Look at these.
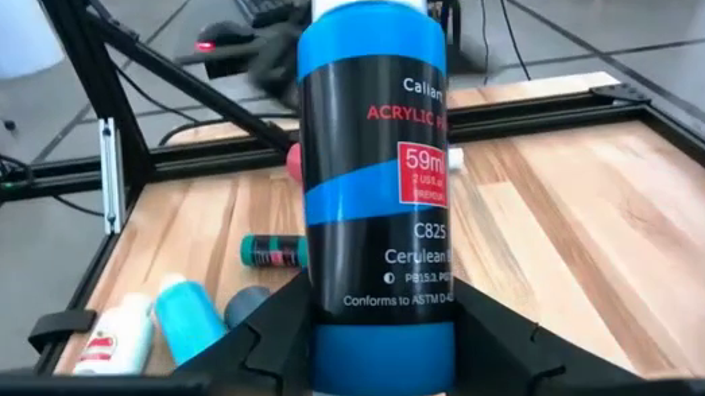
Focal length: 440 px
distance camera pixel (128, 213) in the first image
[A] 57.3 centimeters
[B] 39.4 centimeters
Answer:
A
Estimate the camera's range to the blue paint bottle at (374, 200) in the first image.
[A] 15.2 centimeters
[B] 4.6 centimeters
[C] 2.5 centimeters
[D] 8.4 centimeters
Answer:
D
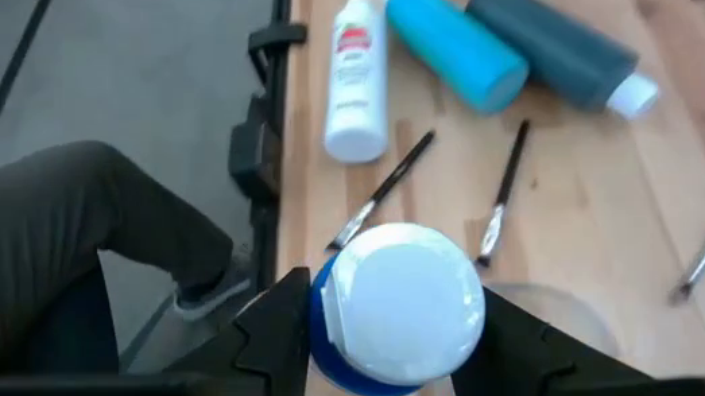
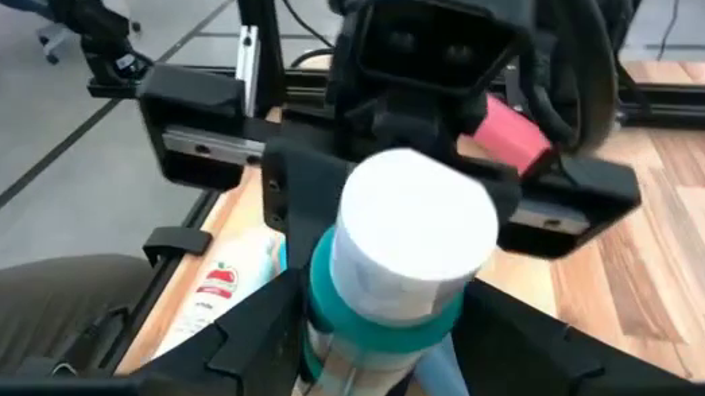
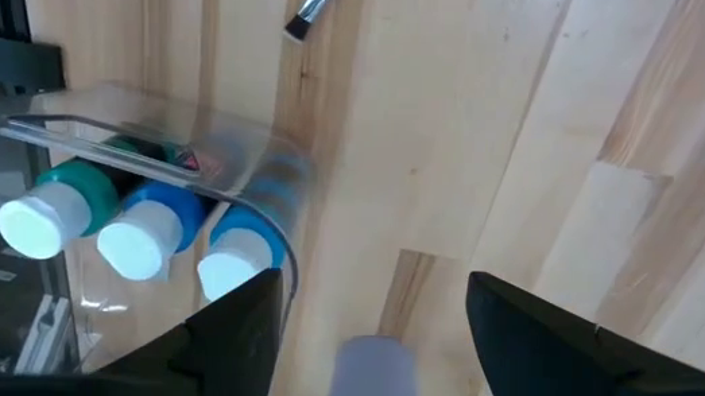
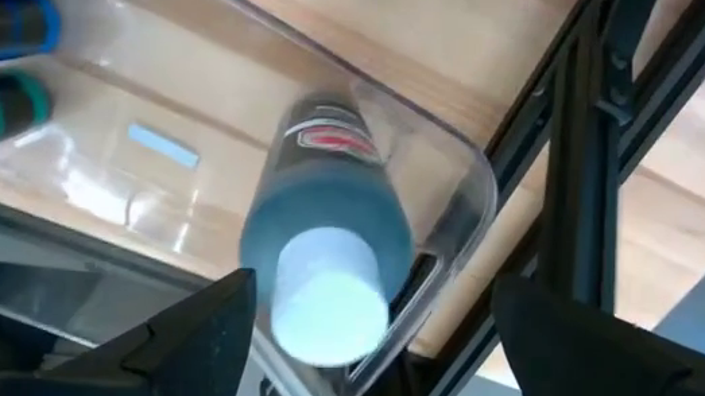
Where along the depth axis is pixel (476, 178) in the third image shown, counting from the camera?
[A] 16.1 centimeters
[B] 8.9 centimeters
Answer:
A
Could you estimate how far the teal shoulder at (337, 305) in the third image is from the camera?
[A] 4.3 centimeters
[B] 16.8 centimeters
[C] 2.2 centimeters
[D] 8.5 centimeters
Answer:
D
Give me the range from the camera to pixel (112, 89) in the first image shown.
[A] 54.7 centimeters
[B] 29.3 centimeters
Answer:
A
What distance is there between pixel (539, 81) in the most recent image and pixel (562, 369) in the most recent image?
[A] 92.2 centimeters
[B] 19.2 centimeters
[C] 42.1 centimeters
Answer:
B
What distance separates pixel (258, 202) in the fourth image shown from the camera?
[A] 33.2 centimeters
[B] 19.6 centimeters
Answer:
B
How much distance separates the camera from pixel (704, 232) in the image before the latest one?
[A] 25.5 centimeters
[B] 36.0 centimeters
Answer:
A
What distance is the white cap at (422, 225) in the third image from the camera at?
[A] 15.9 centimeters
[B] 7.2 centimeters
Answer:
B
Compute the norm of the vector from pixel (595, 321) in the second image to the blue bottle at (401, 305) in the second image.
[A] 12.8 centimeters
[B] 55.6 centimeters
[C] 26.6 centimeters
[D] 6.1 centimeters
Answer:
C
